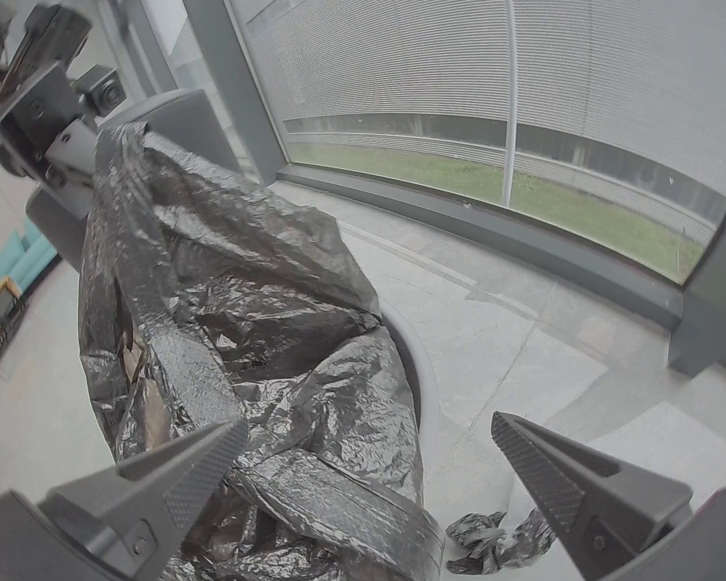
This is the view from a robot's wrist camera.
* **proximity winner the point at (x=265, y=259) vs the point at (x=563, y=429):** The point at (x=265, y=259)
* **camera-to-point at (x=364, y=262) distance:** 625 mm
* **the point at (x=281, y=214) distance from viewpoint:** 143 mm
